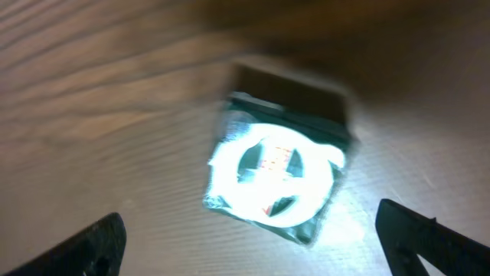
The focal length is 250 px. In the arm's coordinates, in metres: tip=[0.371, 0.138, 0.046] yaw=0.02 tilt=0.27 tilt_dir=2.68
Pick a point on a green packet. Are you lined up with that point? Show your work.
Green packet: pixel (276, 163)
Going straight down, the gripper lands at: (258, 188)
Gap right in the image ≈ 0.008 m
Gap up in the image ≈ 0.014 m
Image right, in the arm's axes = (cos(yaw), sin(yaw)) = (cos(0.02), sin(0.02)) = (1.000, 0.020)
Image up, in the arm's axes = (-sin(yaw), cos(yaw)) = (-0.020, 1.000)
Move = gap right × image right + gap up × image up = 0.008 × (1.000, 0.020) + 0.014 × (-0.020, 1.000) = (0.008, 0.014) m
New position = tip + move = (0.371, 0.138) + (0.008, 0.014) = (0.379, 0.152) m
Length of the move = √(0.008² + 0.014²) = 0.016 m
Lined up (within 0.02 m)? 0.016 < 0.02, so yes
